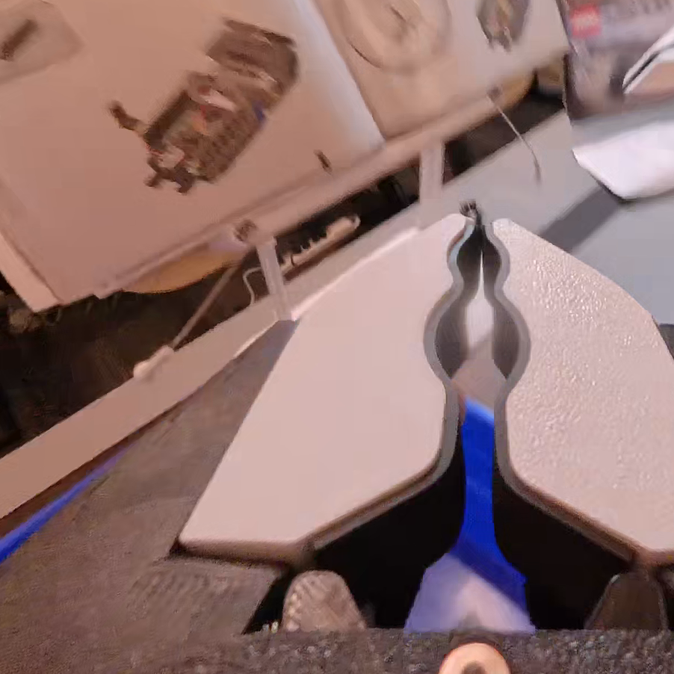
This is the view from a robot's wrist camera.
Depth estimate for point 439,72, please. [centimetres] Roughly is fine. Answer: 35 centimetres
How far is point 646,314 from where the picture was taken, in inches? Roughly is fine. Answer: 3 inches
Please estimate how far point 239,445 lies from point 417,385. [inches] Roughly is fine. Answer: 1 inch
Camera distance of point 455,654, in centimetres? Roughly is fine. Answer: 5 centimetres
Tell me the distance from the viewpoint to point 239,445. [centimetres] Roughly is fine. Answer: 8 centimetres
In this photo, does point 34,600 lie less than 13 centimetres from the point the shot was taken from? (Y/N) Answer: Y
